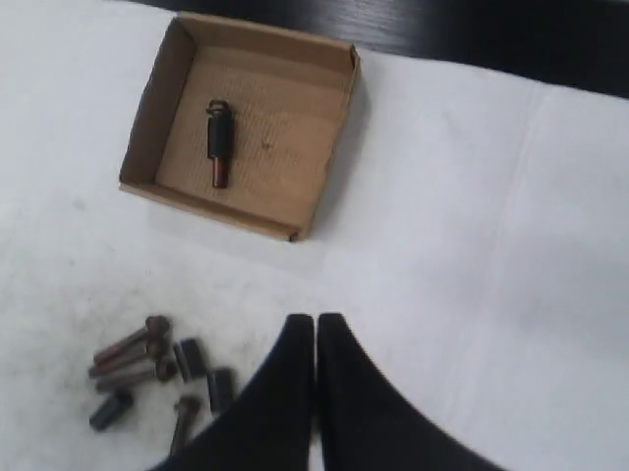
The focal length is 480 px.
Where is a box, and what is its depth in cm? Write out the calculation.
Position in the image: (207, 208)
Endpoints: (144, 89), (334, 148)
Size in pixels = sqrt((334 - 144)^2 + (148 - 89)^2) = 199 px
Physical size: about 16.3 cm
Depth = focal length * physical size / size in pixels = 480 * 16.3 / 199 = 39.3 cm
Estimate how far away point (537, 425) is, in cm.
33.8
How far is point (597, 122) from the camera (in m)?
0.347
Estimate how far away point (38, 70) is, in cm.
47.5
